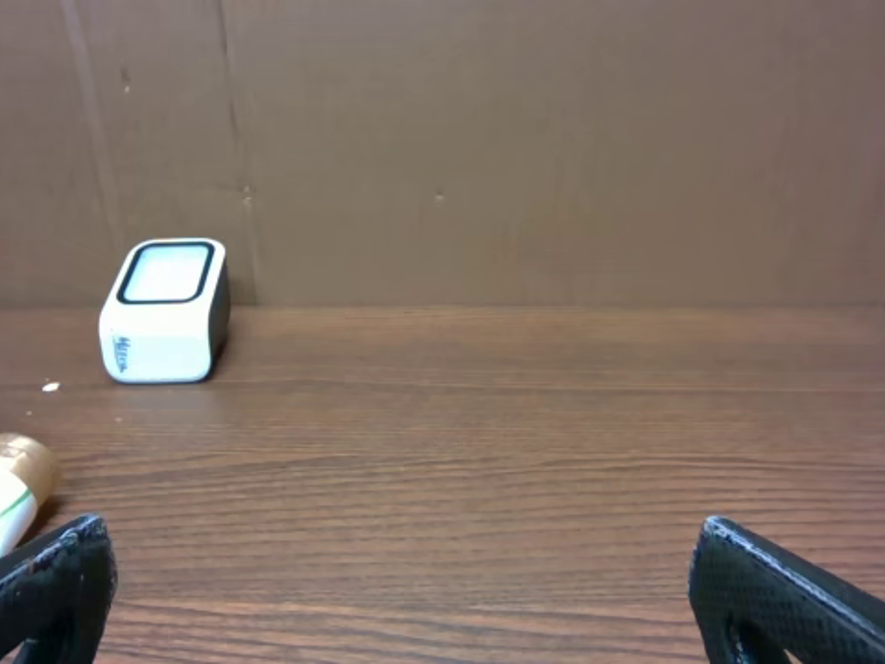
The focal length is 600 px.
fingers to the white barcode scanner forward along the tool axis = 38.2 centimeters
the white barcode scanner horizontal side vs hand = Left
